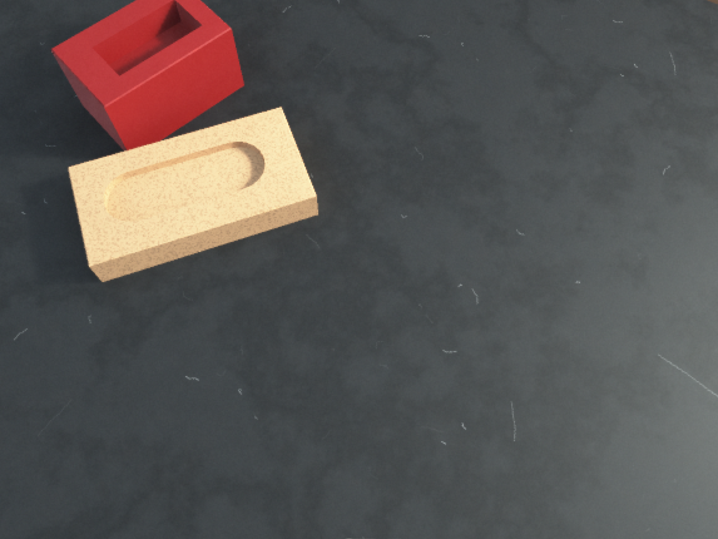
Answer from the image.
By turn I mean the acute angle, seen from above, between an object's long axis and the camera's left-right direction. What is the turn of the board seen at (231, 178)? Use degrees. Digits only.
20
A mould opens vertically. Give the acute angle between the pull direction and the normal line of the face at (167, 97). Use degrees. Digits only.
90
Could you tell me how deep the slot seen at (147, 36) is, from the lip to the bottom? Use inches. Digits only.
0.5
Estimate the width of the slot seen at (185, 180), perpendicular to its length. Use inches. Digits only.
0.9
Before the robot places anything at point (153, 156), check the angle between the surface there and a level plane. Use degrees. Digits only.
1
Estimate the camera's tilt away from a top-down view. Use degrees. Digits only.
25
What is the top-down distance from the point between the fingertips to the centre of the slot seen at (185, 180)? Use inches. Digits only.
6.3
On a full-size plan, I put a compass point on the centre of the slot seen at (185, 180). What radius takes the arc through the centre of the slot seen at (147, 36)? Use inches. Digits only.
2.3
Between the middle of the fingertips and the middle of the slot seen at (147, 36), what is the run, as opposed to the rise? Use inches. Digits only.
8.6
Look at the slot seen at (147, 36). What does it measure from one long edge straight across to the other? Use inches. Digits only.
0.8
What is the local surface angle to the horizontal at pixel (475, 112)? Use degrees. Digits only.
0
